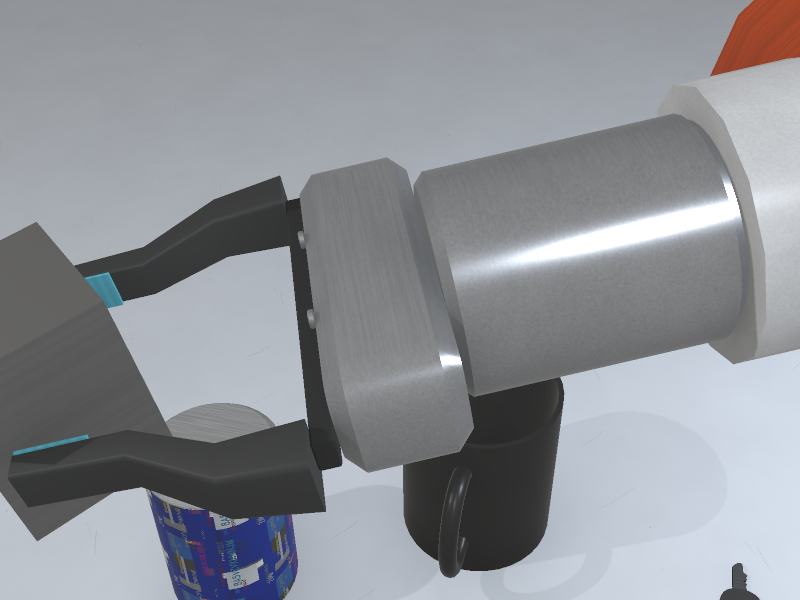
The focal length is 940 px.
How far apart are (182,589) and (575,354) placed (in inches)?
14.16

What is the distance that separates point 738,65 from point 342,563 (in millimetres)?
389

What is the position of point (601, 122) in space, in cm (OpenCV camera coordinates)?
(21.2, -18.7, 99.3)

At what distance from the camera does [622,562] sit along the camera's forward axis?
56.7 cm

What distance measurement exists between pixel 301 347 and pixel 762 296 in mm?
116

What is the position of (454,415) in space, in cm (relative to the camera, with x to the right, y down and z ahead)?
(1.3, 2.7, 22.4)

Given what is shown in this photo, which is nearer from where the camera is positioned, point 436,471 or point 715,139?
point 715,139

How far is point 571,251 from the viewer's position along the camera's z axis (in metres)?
0.231

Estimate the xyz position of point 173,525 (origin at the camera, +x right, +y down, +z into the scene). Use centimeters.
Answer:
(-11.6, 11.6, 48.5)

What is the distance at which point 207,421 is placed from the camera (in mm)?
511

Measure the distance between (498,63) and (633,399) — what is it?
55.9 centimetres

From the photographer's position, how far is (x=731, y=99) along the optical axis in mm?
237

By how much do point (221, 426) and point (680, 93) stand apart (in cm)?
32.9

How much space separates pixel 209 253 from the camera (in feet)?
0.971

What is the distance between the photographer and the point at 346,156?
37.22 inches

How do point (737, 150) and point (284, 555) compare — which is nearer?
point (737, 150)

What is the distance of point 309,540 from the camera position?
58.2 cm

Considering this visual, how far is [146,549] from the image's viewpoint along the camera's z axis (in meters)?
0.579

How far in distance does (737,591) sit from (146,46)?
92.9cm

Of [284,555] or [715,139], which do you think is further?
[284,555]

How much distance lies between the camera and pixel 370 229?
257 millimetres
